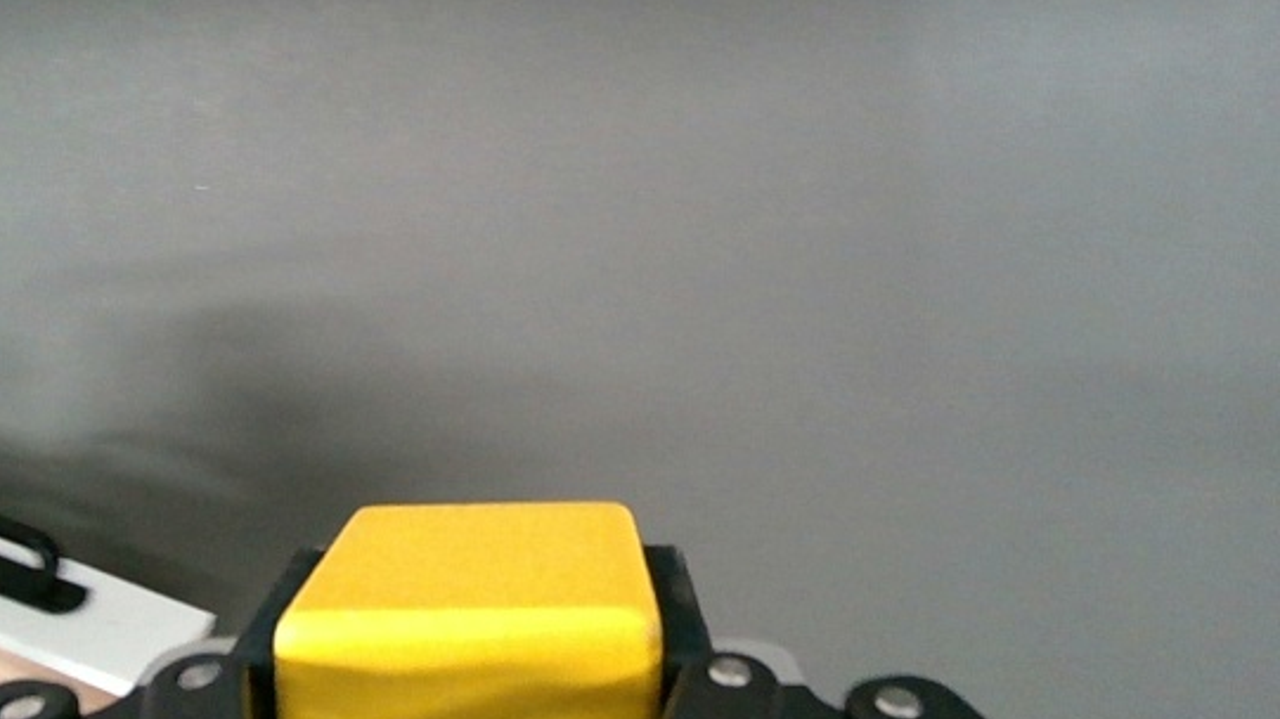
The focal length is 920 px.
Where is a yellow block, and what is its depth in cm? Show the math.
Pixel: (467, 646)
Edges: (275, 675), (658, 675)
Span in the image = 658 - 275 = 383 px
Real span ≈ 5.4 cm
Depth = focal length · real span / span in the image = 920 · 5.4 / 383 = 13.0 cm
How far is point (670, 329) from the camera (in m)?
0.580
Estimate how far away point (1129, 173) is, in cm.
52.0
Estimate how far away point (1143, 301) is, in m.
0.531
